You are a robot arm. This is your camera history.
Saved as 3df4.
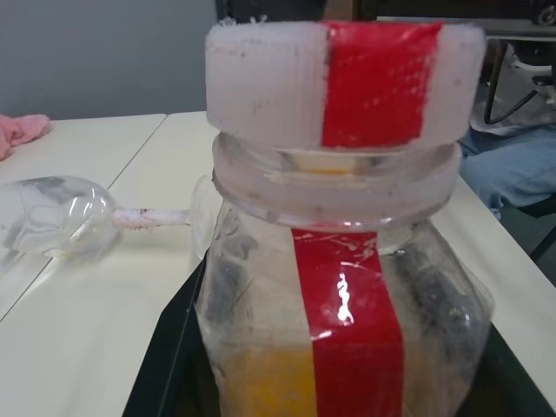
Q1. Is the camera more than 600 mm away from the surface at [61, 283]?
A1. No

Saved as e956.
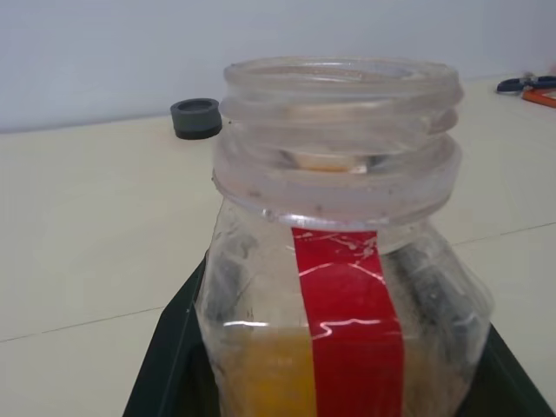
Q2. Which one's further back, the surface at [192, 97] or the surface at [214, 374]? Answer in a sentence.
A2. Between the surface at [192, 97] and the surface at [214, 374], the greater distance from the camera belongs to the surface at [192, 97].

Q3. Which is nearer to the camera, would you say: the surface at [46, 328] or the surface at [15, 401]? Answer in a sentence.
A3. Of the surface at [46, 328] and the surface at [15, 401], the shallower in depth is the surface at [15, 401].

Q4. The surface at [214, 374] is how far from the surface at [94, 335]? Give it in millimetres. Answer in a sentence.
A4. A string stretched from the surface at [94, 335] to the surface at [214, 374] would measure 176 mm.

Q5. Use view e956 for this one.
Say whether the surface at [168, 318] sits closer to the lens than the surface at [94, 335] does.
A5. Yes

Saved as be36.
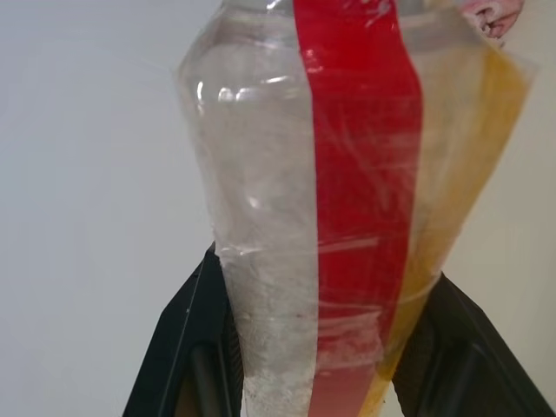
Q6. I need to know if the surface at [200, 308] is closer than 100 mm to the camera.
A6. Yes

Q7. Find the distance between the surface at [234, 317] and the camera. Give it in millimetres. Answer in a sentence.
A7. The scene depth at the surface at [234, 317] is 70 mm.

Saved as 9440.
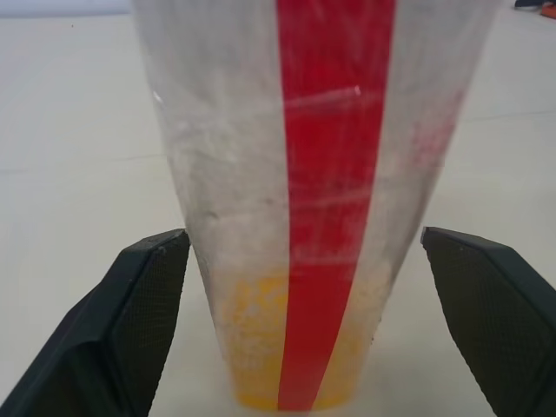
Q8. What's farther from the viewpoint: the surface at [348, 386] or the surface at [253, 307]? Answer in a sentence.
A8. Comparing how far the surface at [348, 386] and the surface at [253, 307] are from the camera, the farther is the surface at [348, 386].

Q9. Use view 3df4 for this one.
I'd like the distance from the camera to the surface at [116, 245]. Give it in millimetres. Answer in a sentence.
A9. In camera coordinates, the surface at [116, 245] has a depth of 313 mm.

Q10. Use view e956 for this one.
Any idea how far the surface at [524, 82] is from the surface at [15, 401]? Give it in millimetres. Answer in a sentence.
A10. A straight line from the surface at [524, 82] to the surface at [15, 401] would be 733 mm long.

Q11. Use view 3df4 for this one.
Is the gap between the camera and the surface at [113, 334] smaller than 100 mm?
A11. No

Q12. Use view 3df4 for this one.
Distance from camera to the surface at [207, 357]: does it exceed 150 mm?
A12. No

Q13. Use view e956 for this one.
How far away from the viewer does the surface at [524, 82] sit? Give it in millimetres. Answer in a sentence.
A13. The camera sees the surface at [524, 82] at a depth of 562 mm.

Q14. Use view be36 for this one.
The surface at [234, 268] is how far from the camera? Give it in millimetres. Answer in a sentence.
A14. From where the picture was taken, the surface at [234, 268] is about 67 mm away.

